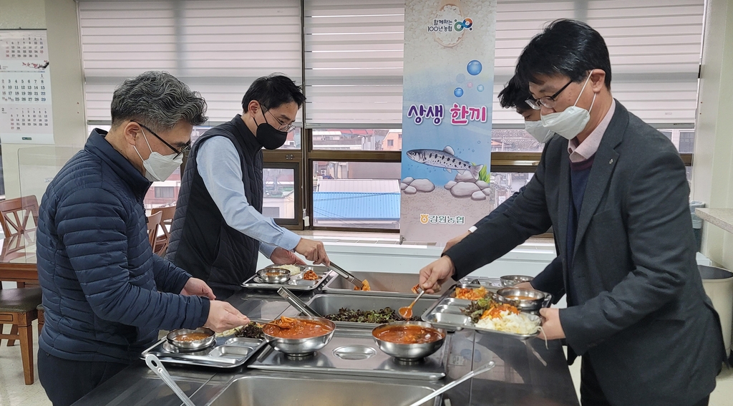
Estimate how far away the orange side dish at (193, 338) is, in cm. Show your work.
Edges: (174, 340), (209, 336)
True size ≈ 10.4 cm
Size in the image = √((209 - 174)² + (340 - 336)²) = 35 px
Focal length ≈ 550 px
Depth = focal length × true size / size in the image = 550 × 10.4 / 35 = 163.4 cm
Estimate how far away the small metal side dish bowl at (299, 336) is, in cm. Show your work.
Edges: (262, 330), (334, 330)
True size ≈ 20.5 cm
Size in the image = 334 - 262 = 72 px
Depth = focal length × true size / size in the image = 550 × 20.5 / 72 = 156.6 cm
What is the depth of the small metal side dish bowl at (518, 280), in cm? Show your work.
Edges: (500, 279), (533, 278)
True size ≈ 14.8 cm
Size in the image = √((533 - 500)² + (279 - 278)²) = 33 px
Depth = focal length × true size / size in the image = 550 × 14.8 / 33 = 246.7 cm
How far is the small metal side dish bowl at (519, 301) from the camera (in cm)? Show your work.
Edges: (495, 294), (548, 300)
True size ≈ 17.3 cm
Size in the image = √((548 - 495)² + (300 - 294)²) = 53 px
Depth = focal length × true size / size in the image = 550 × 17.3 / 53 = 179.5 cm
